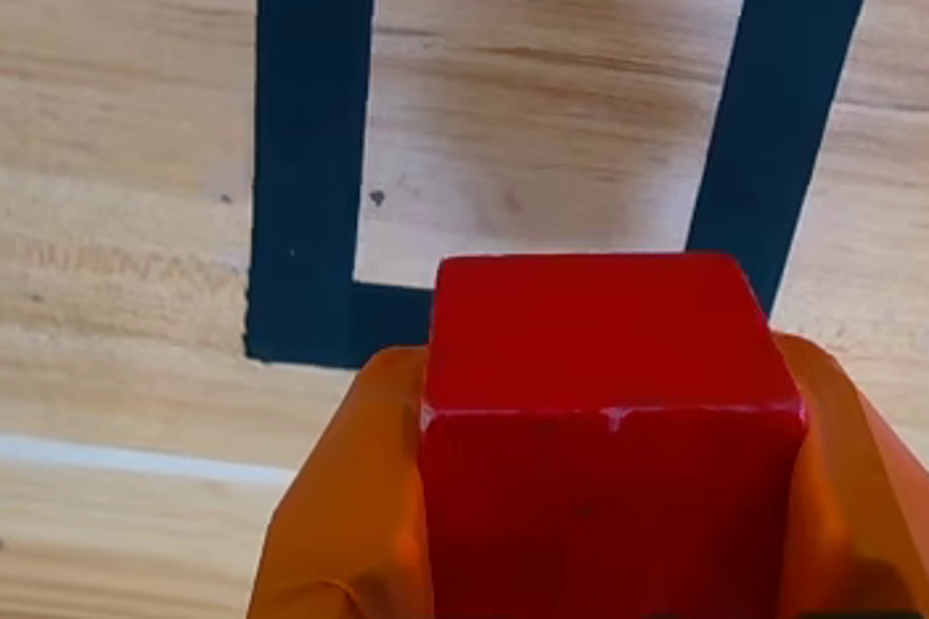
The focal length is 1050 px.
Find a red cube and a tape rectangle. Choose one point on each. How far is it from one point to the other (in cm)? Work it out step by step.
Red cube: pixel (607, 403), depth: about 10.8 cm
Tape rectangle: pixel (308, 72), depth: about 18.3 cm
Offset across the image: about 7.0 cm
Depth offset = 18.3 - 10.8 = 7.5 cm
Distance = sqrt(offset across the image^2 + depth offset^2) = sqrt(7.0^2 + 7.5^2) = 10.3 cm
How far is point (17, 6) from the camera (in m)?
0.178
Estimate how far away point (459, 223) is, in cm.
19.6
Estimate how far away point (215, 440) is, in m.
0.220
